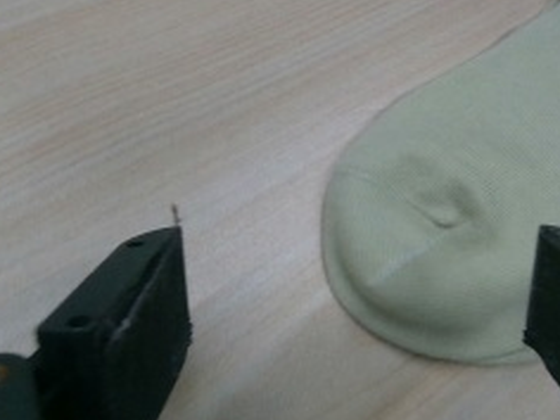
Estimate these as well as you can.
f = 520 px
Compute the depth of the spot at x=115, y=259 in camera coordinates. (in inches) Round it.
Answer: 3
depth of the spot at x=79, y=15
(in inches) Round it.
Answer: 6
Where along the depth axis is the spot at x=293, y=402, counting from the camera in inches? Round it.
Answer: 4
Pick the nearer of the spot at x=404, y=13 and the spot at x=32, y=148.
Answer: spot at x=32, y=148
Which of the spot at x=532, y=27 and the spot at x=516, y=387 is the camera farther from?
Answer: spot at x=532, y=27
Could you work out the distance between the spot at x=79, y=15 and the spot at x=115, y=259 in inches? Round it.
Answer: 4
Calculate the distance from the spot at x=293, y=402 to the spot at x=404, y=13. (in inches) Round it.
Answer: 5
